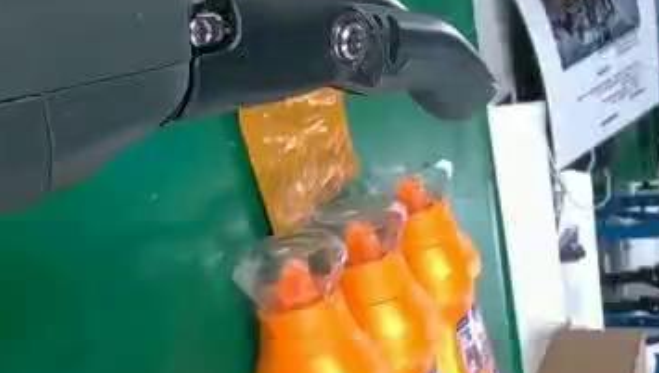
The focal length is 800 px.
1. How far is the point at (309, 316) located from the point at (327, 362)? [mm] Tell me briefly.
Roughly 26 mm.
2. For the log: distance between the point at (123, 179) and the point at (134, 169)? [mm] Tell me briefly.
9 mm
3. which is nearer, the point at (309, 316) or the point at (123, 179)
Tell me briefly.
Pretty sure it's the point at (123, 179).
4. At what distance from the camera does the point at (134, 169) appear? [mm] Tell me briefly.
Approximately 354 mm.
5. How far away does the point at (327, 362) sit from the point where this was shot? [mm] Tell me briefly.
I'd estimate 404 mm.
